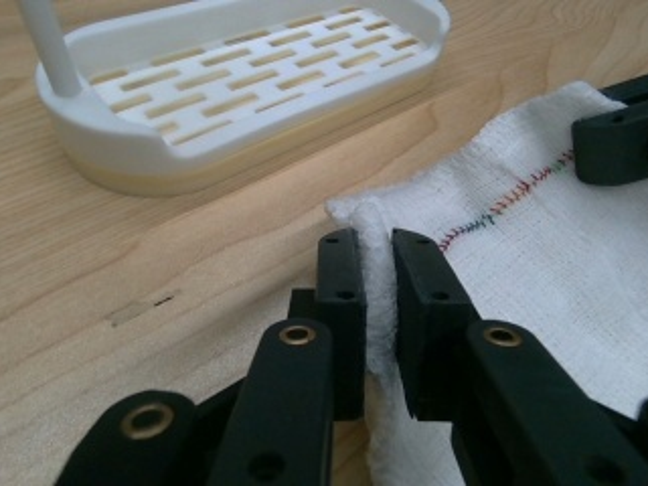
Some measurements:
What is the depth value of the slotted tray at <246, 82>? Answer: The camera is 0.166 m from the slotted tray at <246, 82>.
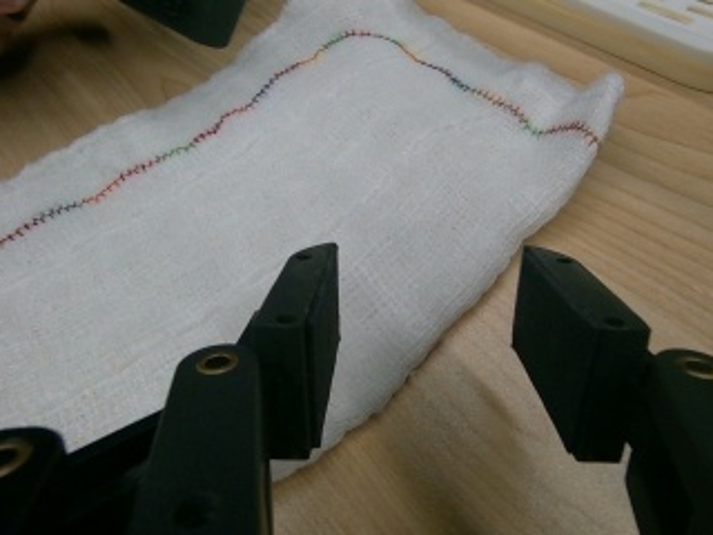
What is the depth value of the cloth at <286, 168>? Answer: The camera is 0.167 m from the cloth at <286, 168>.
